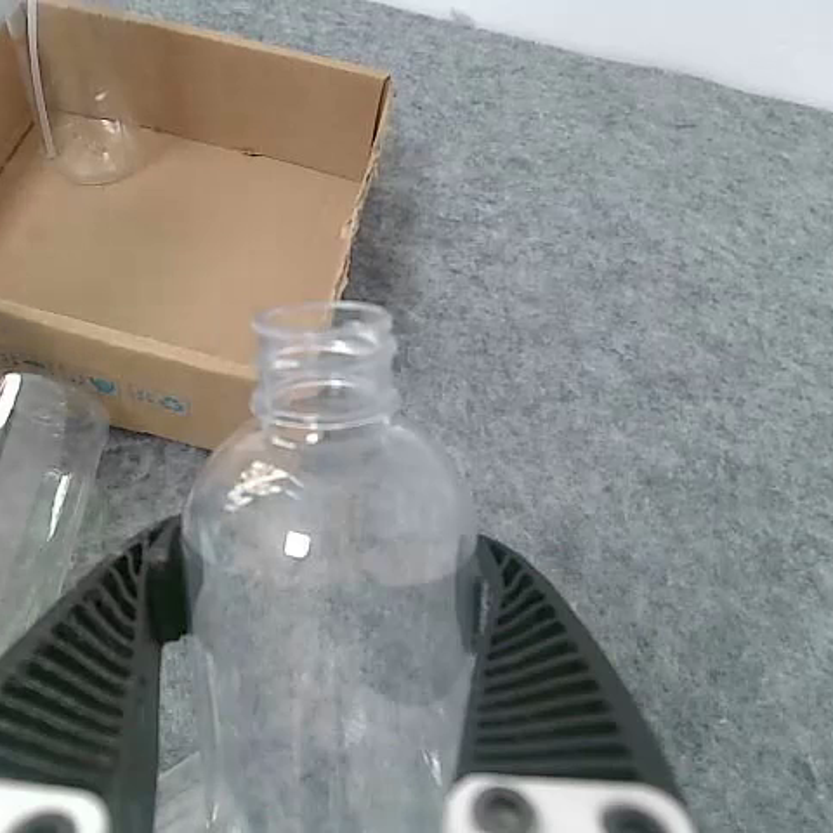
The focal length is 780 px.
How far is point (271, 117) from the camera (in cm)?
34.3
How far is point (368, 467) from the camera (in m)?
0.12
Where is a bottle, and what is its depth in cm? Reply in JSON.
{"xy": [328, 516], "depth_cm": 11.4}
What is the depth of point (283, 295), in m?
0.32
